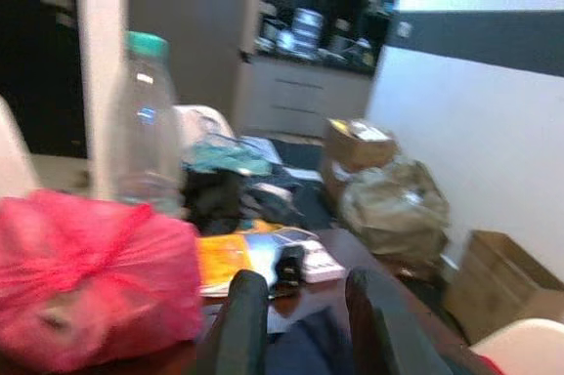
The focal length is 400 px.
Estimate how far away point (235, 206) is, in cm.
115.4
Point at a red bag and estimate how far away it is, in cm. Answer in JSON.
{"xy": [82, 282], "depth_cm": 31.6}
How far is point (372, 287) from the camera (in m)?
0.089
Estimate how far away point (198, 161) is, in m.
1.136
